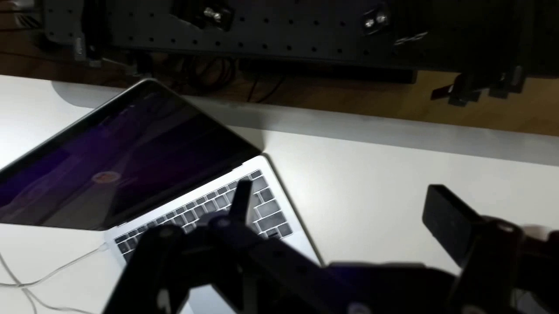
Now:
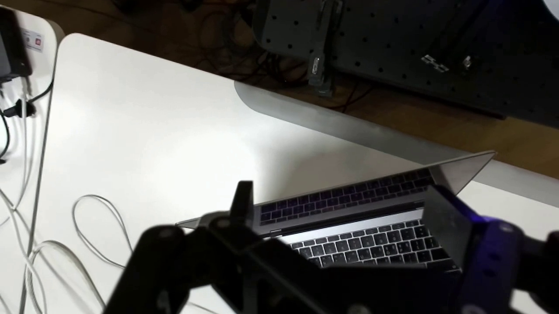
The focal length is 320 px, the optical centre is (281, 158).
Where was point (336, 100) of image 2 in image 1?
[256, 96]
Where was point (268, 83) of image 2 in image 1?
[190, 92]
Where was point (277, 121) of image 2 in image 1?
hidden
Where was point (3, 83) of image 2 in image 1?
out of view
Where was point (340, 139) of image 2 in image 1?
hidden
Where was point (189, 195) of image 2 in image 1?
hidden
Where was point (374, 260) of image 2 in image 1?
hidden
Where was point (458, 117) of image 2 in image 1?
[372, 89]
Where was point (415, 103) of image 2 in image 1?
[329, 84]
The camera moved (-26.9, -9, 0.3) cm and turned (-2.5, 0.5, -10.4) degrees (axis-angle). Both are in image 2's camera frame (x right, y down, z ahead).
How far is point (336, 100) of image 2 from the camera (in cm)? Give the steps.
Match in image 1: (256, 96)
Lens distortion: small
With the camera's turn undone = (256, 96) rotated by (2.5, -0.5, 10.4) degrees = (266, 78)
Disparity in x = 266 - 336 = -70 px
Pixels from centre = 266 - 281 = -15 px
Depth = (focal length · move right - pixels from centre · move ahead) / disparity = (320 · (-26.9) - (-15) · 0.3) / (-70) = (-8608 - (-4.5)) / (-70) = -8603.5 / (-70) = 122.9 cm
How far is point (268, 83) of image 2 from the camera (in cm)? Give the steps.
Match in image 1: (190, 92)
Lens distortion: small
With the camera's turn undone = (190, 92) rotated by (2.5, -0.5, 10.4) degrees = (201, 61)
Disparity in x = 201 - 268 = -67 px
Pixels from centre = 201 - 281 = -80 px
Depth = (focal length · move right - pixels from centre · move ahead) / disparity = (320 · (-26.9) - (-80) · 0.3) / (-67) = (-8608 - (-24)) / (-67) = -8584 / (-67) = 128.1 cm
